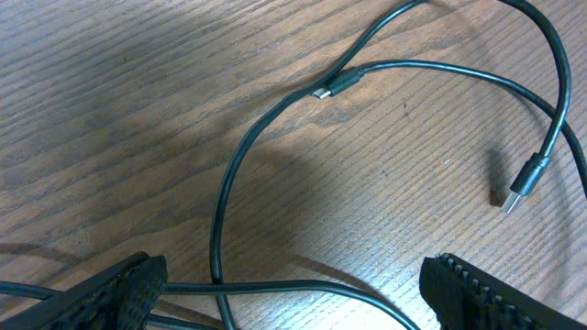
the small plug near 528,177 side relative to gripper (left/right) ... right
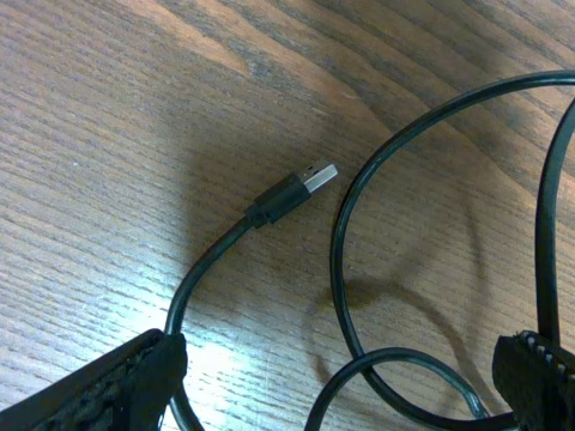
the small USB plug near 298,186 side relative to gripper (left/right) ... left
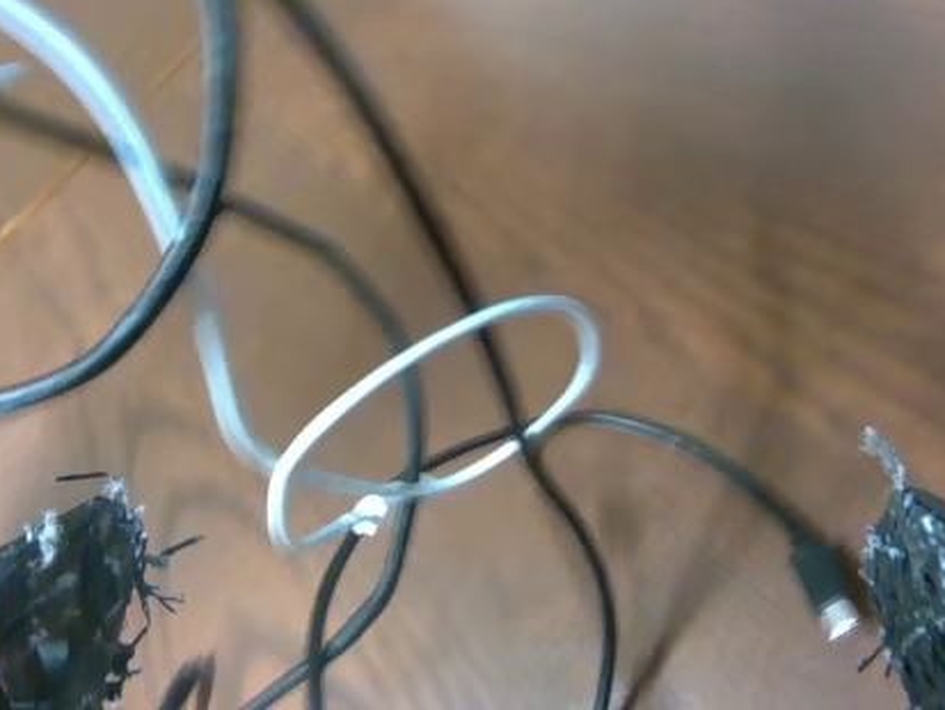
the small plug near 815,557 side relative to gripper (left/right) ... right
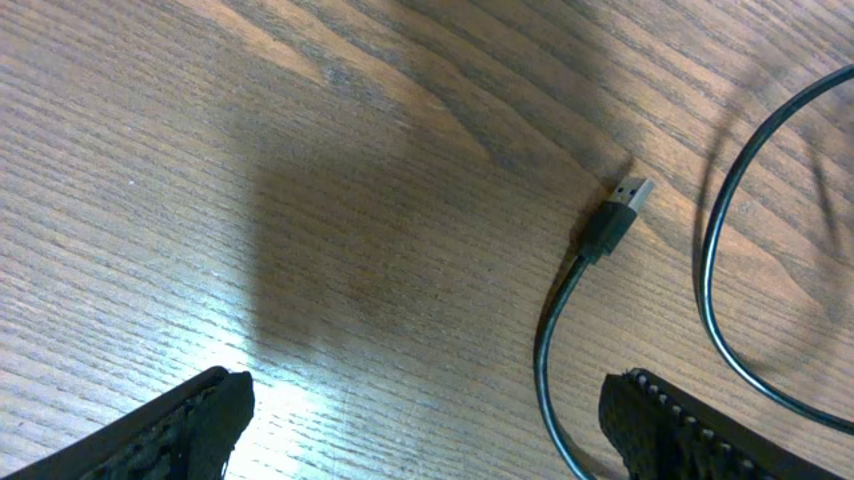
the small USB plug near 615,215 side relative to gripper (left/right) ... right
